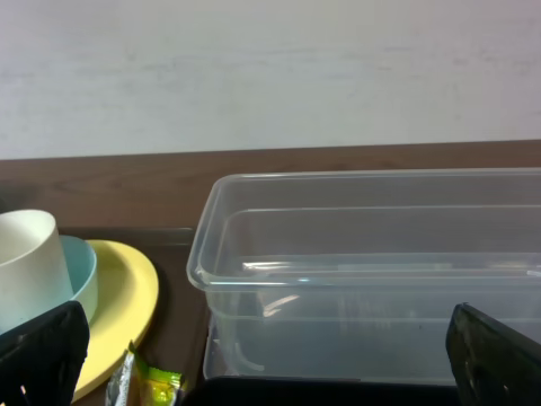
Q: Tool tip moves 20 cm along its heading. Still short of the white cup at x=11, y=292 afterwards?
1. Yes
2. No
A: 2
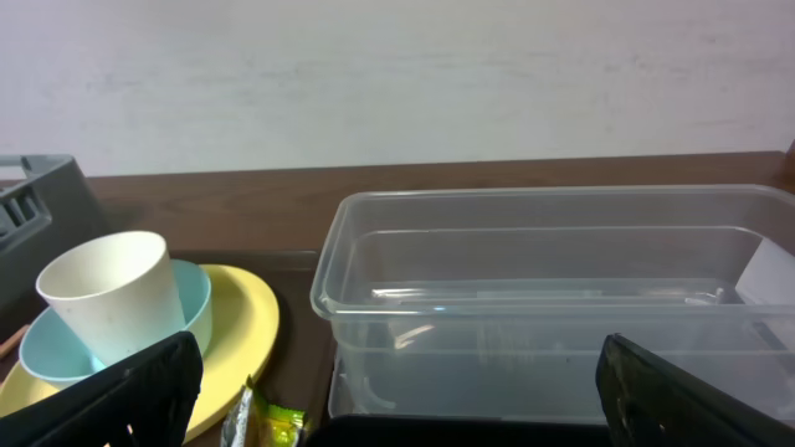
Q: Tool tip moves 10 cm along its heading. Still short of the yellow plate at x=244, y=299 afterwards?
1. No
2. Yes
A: 2
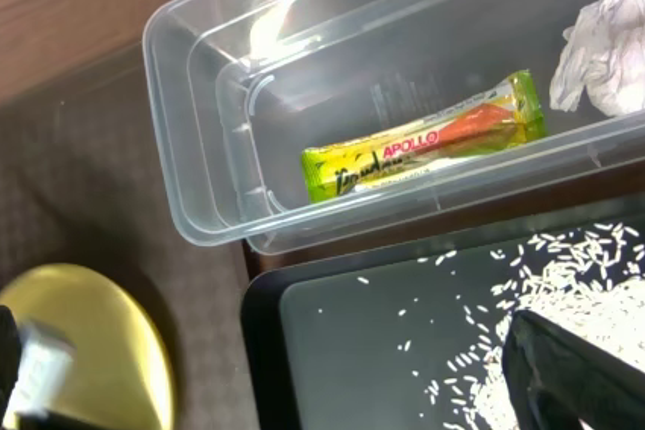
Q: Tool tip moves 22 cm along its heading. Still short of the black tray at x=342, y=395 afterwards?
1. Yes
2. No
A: 2
